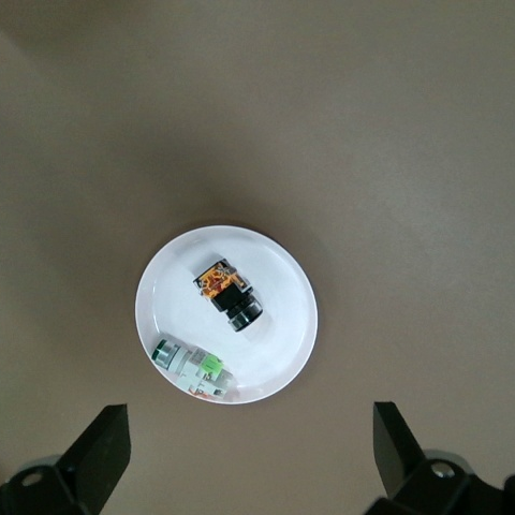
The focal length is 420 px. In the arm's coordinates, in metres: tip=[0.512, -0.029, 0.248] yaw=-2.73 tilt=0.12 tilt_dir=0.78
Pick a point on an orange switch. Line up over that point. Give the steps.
Orange switch: at (225, 293)
Where the gripper would land: (294, 279)
Error right in the picture ≈ -0.063 m
Error up in the picture ≈ -0.010 m
Picture right, in the arm's axes = (cos(yaw), sin(yaw)) = (cos(-2.73), sin(-2.73)) = (-0.916, -0.400)
Picture up, in the arm's axes = (-sin(yaw), cos(yaw)) = (0.400, -0.916)
Move = error right · picture right + error up · picture up = -0.063 · (-0.916, -0.400) + (-0.010) · (0.400, -0.916) = (0.054, 0.034) m
New position = tip + move = (0.512, -0.029) + (0.054, 0.034) = (0.566, 0.005) m
Distance to move = √(0.054² + 0.034²) = 0.064 m
Lined up before moving (within 0.02 m)? 0.064 ≥ 0.02, so no
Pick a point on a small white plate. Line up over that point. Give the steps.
Small white plate: at (280, 289)
Where the gripper would land: (294, 279)
Error right in the picture ≈ -0.013 m
Error up in the picture ≈ -0.011 m
Picture right, in the arm's axes = (cos(yaw), sin(yaw)) = (cos(-2.73), sin(-2.73)) = (-0.916, -0.400)
Picture up, in the arm's axes = (-sin(yaw), cos(yaw)) = (0.400, -0.916)
Move = error right · picture right + error up · picture up = -0.013 · (-0.916, -0.400) + (-0.011) · (0.400, -0.916) = (0.008, 0.015) m
New position = tip + move = (0.512, -0.029) + (0.008, 0.015) = (0.520, -0.014) m
Distance to move = √(0.008² + 0.015²) = 0.017 m
Lined up before moving (within 0.02 m)? 0.017 < 0.02, so yes
